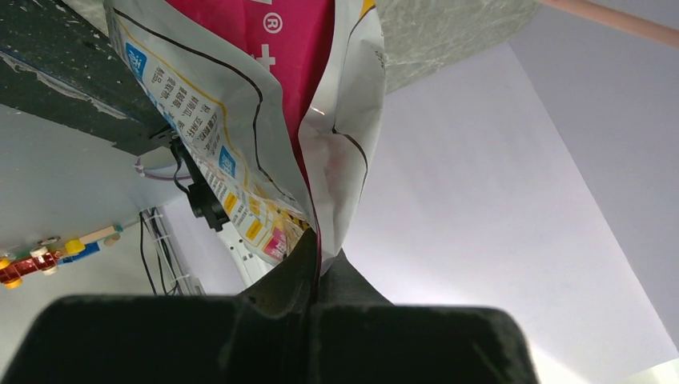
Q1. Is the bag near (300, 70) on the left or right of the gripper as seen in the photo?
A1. Left, I think.

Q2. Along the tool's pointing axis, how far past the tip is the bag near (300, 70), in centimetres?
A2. 5.5 centimetres more.

